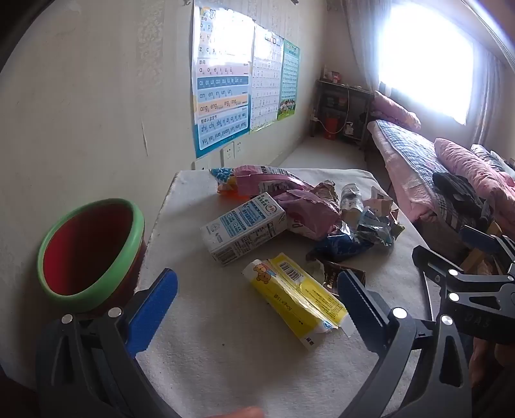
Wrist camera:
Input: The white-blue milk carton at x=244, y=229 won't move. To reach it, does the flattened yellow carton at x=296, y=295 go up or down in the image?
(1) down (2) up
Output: 2
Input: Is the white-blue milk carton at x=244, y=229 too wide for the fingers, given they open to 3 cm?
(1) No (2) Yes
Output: 2
